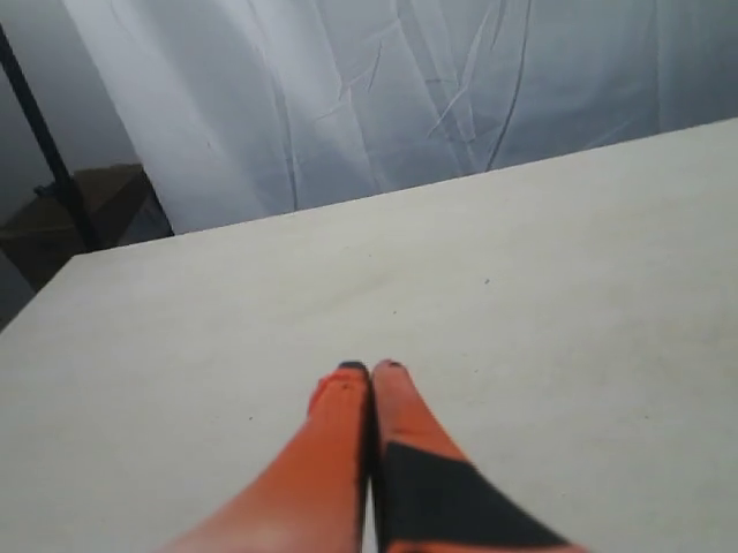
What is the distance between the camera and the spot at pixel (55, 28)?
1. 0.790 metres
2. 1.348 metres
1. 0.790 metres
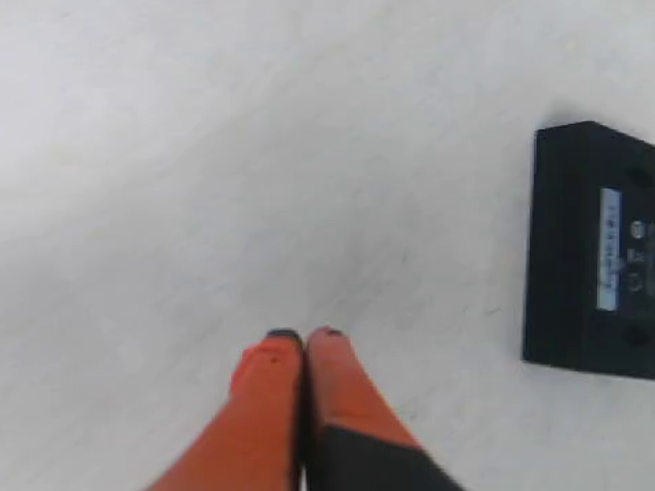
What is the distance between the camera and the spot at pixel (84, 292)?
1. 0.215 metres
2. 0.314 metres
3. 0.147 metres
3. 0.147 metres
